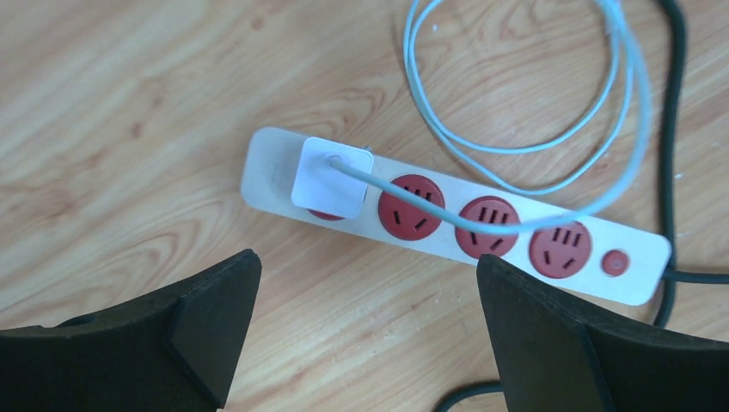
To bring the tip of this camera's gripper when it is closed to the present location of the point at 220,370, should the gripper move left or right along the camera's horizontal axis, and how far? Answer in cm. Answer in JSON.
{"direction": "left", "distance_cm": 4.5}

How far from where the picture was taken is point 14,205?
0.736ft

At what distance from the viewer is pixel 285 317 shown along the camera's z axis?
0.802 feet

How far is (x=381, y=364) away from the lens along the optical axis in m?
0.25

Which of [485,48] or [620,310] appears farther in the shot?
[620,310]

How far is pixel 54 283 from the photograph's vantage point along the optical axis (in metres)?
0.23

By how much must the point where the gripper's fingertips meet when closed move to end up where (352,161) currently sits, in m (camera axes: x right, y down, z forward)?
(-0.008, -0.040, 0.015)

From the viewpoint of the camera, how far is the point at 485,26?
0.713 ft

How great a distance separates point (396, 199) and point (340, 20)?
0.11m

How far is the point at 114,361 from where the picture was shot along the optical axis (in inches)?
2.57

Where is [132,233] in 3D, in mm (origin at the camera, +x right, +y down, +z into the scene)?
(-149, 15, 230)

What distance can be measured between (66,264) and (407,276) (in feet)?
0.71

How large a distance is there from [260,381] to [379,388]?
82mm

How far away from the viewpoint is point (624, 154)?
234mm

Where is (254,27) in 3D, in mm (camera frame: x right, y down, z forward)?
(-67, -105, 212)

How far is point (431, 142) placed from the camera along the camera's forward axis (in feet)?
0.75

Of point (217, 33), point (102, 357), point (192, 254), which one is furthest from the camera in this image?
point (192, 254)

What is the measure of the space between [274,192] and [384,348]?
13.1 cm

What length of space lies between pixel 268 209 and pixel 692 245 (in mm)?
278

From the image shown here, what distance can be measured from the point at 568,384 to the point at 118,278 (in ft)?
0.84

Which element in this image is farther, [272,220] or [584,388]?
[272,220]

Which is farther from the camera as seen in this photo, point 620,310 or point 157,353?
point 620,310

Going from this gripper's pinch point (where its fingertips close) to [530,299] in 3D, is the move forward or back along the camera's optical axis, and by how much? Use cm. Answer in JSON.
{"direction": "back", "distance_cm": 5.0}

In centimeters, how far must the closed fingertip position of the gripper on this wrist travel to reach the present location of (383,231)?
5.9

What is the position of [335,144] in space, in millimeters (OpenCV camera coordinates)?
(-15, -28, 162)

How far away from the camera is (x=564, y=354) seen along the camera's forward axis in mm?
82

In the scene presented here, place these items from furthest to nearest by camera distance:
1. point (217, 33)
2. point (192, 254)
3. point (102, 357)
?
point (192, 254) > point (217, 33) > point (102, 357)
